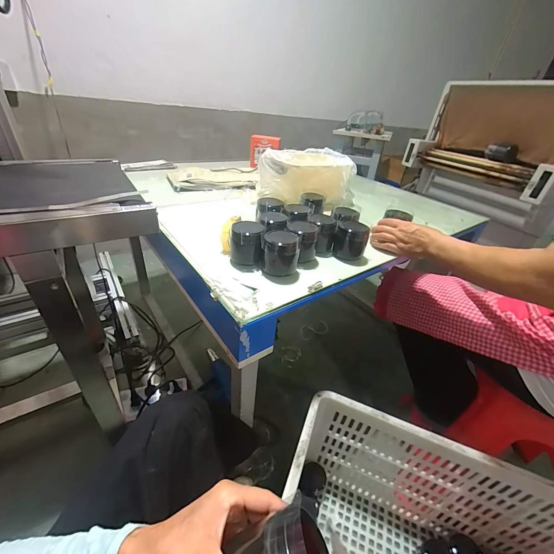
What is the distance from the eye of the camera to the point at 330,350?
3.718 feet

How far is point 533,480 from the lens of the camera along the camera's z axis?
0.484 meters

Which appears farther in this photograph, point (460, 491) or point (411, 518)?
point (411, 518)

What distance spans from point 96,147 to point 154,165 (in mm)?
499

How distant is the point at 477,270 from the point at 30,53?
143.4 centimetres

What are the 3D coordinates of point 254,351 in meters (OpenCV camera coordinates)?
(-0.037, 0.126, 0.451)

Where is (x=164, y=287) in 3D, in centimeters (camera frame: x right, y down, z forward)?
(-56.9, 5.2, 135.9)

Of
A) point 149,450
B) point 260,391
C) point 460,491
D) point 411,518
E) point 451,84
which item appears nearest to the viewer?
point 149,450

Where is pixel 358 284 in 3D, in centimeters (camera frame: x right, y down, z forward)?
(43.4, 4.0, 142.3)

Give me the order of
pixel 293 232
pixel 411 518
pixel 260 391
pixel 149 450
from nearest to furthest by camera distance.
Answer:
pixel 149 450, pixel 293 232, pixel 411 518, pixel 260 391

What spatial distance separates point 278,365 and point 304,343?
0.541ft

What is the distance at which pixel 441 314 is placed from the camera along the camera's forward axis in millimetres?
619

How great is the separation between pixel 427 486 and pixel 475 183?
1.052 metres

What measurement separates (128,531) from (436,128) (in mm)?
1449

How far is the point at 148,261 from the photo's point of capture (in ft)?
4.929

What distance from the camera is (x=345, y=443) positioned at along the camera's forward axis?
0.646 m

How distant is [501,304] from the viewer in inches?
20.93

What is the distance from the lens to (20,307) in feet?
3.142

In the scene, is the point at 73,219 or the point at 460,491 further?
the point at 460,491

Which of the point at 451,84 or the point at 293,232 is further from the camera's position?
the point at 451,84

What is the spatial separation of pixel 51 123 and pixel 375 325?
4.925ft

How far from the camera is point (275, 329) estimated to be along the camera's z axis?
1.492 ft

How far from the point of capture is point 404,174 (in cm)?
184.9
